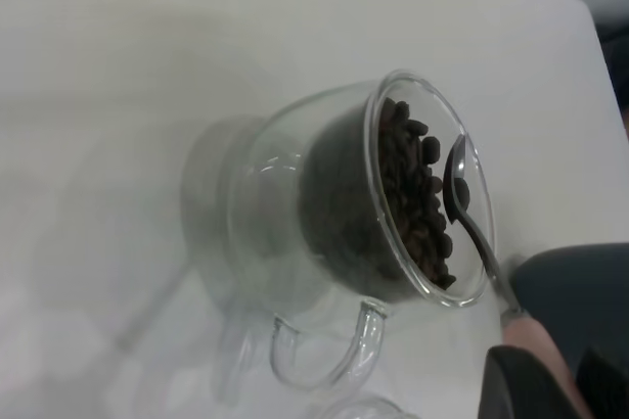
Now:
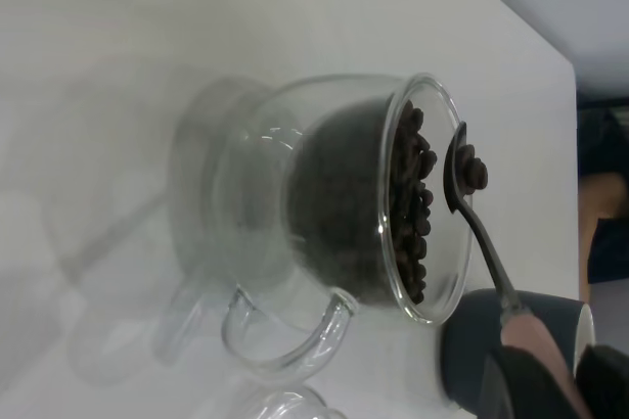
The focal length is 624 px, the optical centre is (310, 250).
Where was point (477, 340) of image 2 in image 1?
[541, 304]
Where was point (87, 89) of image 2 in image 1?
[90, 175]
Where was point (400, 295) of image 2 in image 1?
[423, 286]
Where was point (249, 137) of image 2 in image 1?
[253, 170]
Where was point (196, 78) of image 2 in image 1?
[189, 134]
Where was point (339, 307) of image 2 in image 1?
[369, 313]
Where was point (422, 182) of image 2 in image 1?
[429, 167]
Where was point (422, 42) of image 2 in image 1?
[408, 29]
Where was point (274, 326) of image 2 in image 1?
[326, 343]
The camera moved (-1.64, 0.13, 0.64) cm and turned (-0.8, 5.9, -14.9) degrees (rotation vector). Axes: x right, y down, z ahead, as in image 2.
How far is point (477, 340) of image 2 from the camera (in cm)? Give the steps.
Match in image 1: (541, 304)
Lens distortion: small
Corrected for the turn = (541, 304) rotated by (0.8, -5.9, 14.9) degrees = (451, 341)
Shift in x = 451 - 477 = -26 px
Pixels from centre = 451 - 310 = 141 px
Depth = (focal length · move right - pixels from centre · move ahead) / shift = (624 · (-1.64) - 141 · 0.64) / (-26) = (-1023.36 - 90.24) / (-26) = -1113.6 / (-26) = 42.8 cm
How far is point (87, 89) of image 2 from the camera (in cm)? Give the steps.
Match in image 1: (90, 175)
Lens distortion: small
Corrected for the turn = (90, 175) rotated by (0.8, -5.9, 14.9) degrees = (44, 98)
Shift in x = 44 - 87 = -43 px
Pixels from centre = 44 - 310 = -266 px
Depth = (focal length · move right - pixels from centre · move ahead) / shift = (624 · (-1.64) - (-266) · 0.64) / (-43) = (-1023.36 - (-170.24)) / (-43) = -853.12 / (-43) = 19.8 cm
